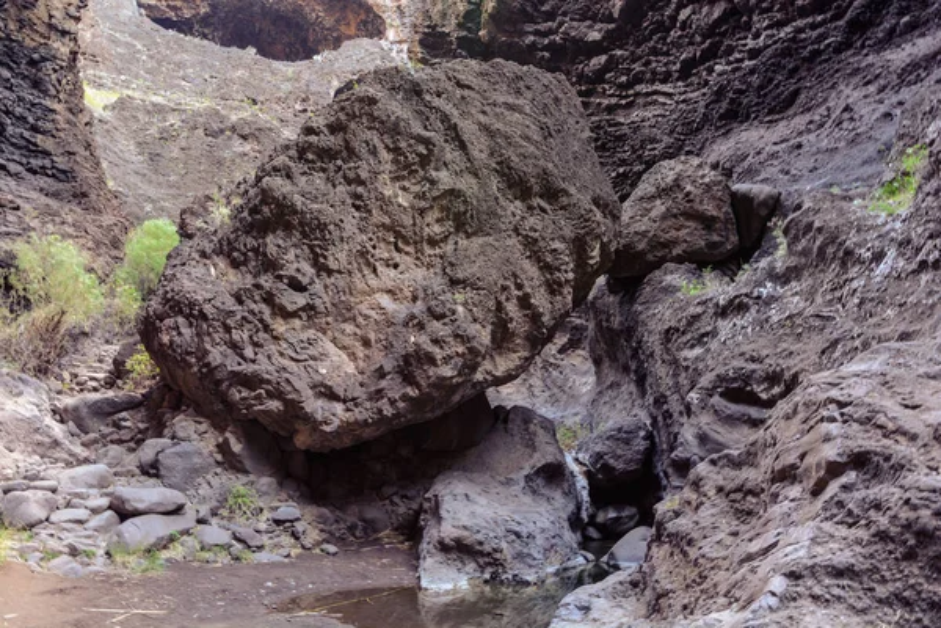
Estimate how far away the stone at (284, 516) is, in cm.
653.9
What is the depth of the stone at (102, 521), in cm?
537.9
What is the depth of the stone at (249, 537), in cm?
604.9
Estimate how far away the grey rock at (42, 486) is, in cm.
551.6
